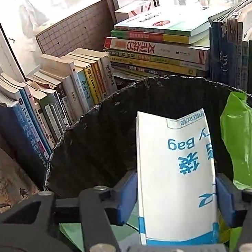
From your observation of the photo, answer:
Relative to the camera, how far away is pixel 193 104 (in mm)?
369

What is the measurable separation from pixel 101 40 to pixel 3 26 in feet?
1.007

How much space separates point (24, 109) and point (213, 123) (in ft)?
1.098

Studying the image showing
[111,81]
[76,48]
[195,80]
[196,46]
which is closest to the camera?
[195,80]

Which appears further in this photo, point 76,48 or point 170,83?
point 76,48

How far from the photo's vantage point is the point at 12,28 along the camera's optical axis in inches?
23.33

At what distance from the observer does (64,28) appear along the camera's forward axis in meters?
0.673

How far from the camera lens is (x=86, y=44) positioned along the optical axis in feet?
2.393

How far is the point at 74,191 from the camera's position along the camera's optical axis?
0.993 feet

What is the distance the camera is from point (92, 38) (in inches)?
28.94

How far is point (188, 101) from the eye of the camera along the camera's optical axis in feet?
1.215

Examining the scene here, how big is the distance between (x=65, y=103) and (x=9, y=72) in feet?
0.658

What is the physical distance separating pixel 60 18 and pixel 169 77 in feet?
1.535

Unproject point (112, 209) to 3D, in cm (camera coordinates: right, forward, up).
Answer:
(-0.6, 9.2, -3.1)

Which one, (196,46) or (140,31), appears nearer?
(196,46)

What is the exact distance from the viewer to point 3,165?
0.606 m

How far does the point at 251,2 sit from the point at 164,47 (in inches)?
7.65

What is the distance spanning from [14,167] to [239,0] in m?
0.665

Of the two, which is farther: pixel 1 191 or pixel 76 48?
pixel 76 48

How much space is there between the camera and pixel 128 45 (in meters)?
0.563

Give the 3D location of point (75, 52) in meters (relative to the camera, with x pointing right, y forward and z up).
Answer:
(-0.137, 0.637, 0.188)

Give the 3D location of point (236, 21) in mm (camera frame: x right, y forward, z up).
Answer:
(164, 341, 161)

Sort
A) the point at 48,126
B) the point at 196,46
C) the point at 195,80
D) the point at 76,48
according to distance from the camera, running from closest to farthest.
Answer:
1. the point at 195,80
2. the point at 196,46
3. the point at 48,126
4. the point at 76,48
